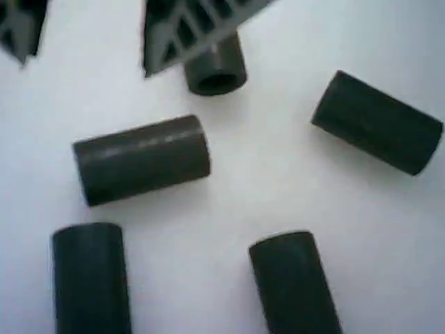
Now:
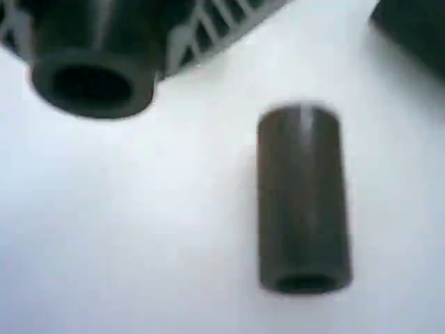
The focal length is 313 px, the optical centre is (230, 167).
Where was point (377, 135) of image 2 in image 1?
[318, 57]
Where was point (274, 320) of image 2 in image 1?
hidden
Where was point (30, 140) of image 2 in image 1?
[51, 138]
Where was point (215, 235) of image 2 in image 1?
[216, 180]
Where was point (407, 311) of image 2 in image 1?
[407, 208]
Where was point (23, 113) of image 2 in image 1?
[41, 118]
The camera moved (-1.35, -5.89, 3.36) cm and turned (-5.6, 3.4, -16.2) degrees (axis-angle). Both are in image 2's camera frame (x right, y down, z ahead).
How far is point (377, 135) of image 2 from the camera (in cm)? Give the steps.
Match in image 1: (318, 57)
Lens distortion: small
Corrected for the turn = (318, 57) rotated by (5.6, -3.4, 16.2) degrees = (333, 51)
Disparity in y = 51 − 135 = -84 px
Pixels from centre = 51 − 167 = -116 px
Depth = (focal length × move down − pixels from centre × move ahead) / disparity = (313 × (-5.89) − (-116) × 3.36) / (-84) = (-1843.57 − (-389.76)) / (-84) = -1453.81 / (-84) = 17.3 cm
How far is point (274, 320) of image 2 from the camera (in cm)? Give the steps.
Match in image 1: hidden, so can't triangulate
Depth by eye ≈ 21.8 cm
